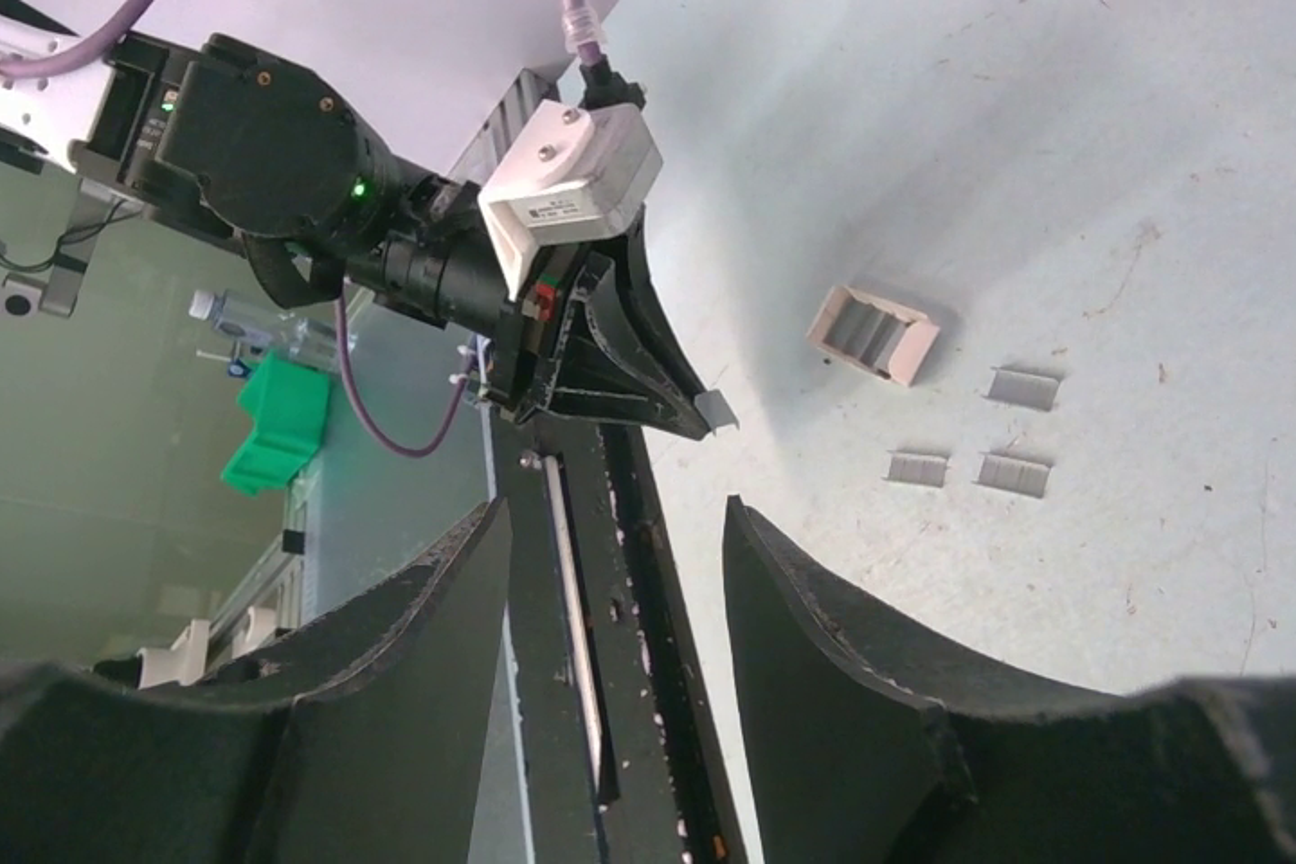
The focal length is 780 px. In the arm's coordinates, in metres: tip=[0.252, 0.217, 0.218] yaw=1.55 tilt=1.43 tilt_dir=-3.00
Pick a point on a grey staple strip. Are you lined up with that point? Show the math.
Grey staple strip: pixel (1010, 476)
Where the gripper would land if lowered straight down: (1051, 654)
Gap right in the picture: about 0.002 m
Gap up in the picture: about 0.069 m
Picture right, in the arm's axes = (cos(yaw), sin(yaw)) = (cos(1.55), sin(1.55)) = (0.021, 1.000)
Picture up, in the arm's axes = (-sin(yaw), cos(yaw)) = (-1.000, 0.021)
Move = gap right * picture right + gap up * picture up = 0.002 * (0.021, 1.000) + 0.069 * (-1.000, 0.021) = (-0.069, 0.003) m
Target = tip + move = (0.252, 0.217) + (-0.069, 0.003) = (0.183, 0.220) m
Length of the move = sqrt((-0.069)^2 + 0.003^2) = 0.069 m
Lined up (within 0.02 m)? 0.069 >= 0.02, so no
